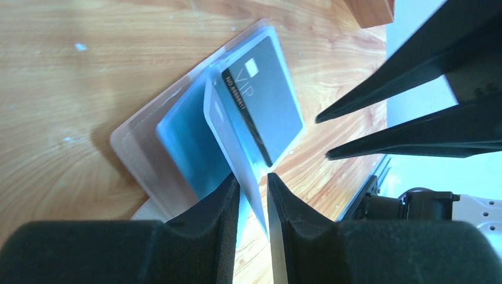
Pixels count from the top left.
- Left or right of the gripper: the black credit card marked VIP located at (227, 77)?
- Left
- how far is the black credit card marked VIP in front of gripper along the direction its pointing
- 5.4 cm
